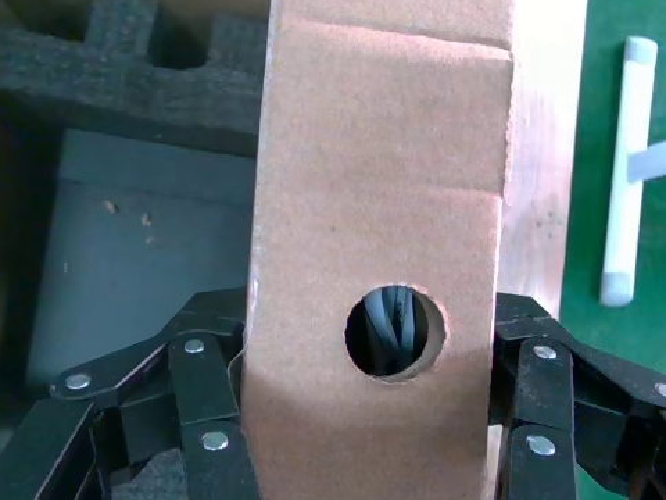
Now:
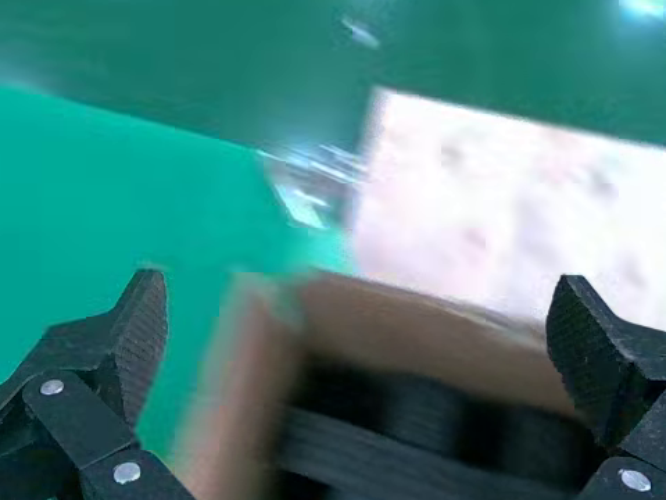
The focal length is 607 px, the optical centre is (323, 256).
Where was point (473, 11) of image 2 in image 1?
out of view
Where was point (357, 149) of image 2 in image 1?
out of view
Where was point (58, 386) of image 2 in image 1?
on the gripper
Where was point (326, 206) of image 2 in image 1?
out of view
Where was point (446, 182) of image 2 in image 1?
out of view
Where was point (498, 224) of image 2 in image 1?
out of view
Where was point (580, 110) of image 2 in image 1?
out of view
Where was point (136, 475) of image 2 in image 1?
on the gripper
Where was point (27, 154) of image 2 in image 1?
out of view
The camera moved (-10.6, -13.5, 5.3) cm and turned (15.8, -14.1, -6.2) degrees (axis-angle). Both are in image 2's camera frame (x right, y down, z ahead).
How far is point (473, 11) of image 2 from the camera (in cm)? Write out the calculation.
In image 1: out of view, so can't triangulate
Estimated depth ≈ 50.0 cm
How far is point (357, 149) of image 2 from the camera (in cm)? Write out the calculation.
In image 1: out of view, so can't triangulate
Estimated depth ≈ 47.8 cm
